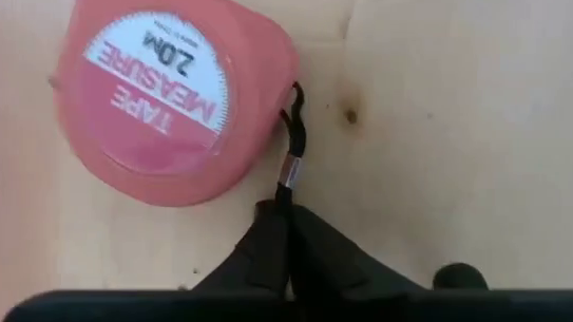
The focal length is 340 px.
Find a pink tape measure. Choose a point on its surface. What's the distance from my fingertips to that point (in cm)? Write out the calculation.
Where the fingertips would meet: pixel (290, 222), depth ≈ 11.0 cm
Pink tape measure: pixel (176, 74), depth ≈ 8.0 cm
Forward = object depth - fingertip depth = 8.0 - 11.0 = -3.0 cm
Right of the fingertips ≈ -2.9 cm
Down from the fingertips ≈ -4.0 cm
Straight-line distance = √(forward² + right² + down²) = √((-3.0)² + (-2.9)² + (-4.0)²) = 5.8 cm
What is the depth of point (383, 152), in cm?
9.8
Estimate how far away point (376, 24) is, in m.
0.091
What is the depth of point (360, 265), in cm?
6.6
